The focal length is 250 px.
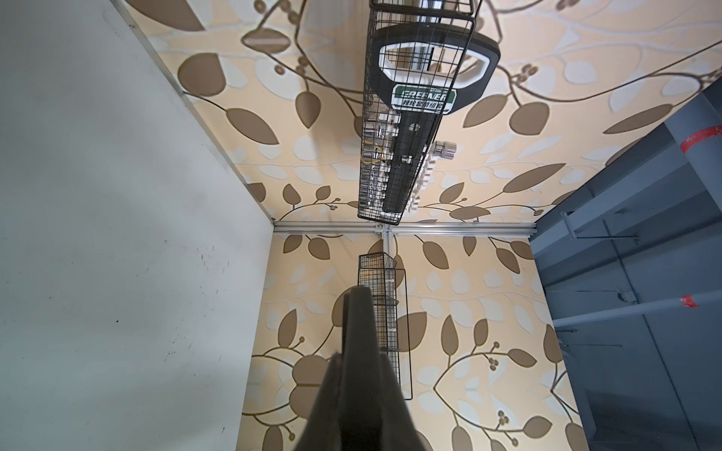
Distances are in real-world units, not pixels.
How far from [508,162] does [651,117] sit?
0.26 meters

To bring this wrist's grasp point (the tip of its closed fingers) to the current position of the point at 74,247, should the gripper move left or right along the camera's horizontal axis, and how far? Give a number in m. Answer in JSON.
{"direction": "left", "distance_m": 0.320}

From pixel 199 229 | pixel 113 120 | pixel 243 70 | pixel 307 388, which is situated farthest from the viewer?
pixel 307 388

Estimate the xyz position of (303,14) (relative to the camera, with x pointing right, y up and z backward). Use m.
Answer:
(-0.083, 0.286, -0.364)

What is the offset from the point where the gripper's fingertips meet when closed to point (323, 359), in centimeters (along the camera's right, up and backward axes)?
(-11.3, -33.6, -68.3)

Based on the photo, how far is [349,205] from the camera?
2.708 feet

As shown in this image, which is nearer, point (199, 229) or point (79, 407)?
point (79, 407)

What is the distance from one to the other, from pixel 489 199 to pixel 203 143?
0.78 metres

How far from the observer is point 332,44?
397mm

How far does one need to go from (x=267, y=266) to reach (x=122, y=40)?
1.973 feet

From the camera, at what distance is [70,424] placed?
0.28 meters

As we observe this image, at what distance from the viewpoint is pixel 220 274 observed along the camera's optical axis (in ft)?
1.85

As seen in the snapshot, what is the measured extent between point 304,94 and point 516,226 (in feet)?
2.76

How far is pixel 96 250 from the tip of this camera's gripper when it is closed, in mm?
384

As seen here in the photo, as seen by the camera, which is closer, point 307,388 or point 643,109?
point 643,109

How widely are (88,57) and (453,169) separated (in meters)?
0.67

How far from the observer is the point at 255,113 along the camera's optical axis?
0.51 meters

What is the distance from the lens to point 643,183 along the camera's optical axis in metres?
1.85

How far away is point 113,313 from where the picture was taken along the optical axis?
0.33m

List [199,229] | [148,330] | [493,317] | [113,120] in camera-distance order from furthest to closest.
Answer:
1. [493,317]
2. [199,229]
3. [148,330]
4. [113,120]

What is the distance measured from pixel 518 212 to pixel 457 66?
0.75m

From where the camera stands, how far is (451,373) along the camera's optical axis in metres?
0.75

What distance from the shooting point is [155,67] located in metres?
0.39

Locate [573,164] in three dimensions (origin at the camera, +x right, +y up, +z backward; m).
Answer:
(0.537, 0.146, -0.632)

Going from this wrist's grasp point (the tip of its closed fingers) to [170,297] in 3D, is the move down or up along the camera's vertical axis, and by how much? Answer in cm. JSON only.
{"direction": "down", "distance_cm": 6.1}

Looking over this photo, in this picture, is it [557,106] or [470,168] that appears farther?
[470,168]

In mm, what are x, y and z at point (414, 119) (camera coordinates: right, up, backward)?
(70, 127, -319)
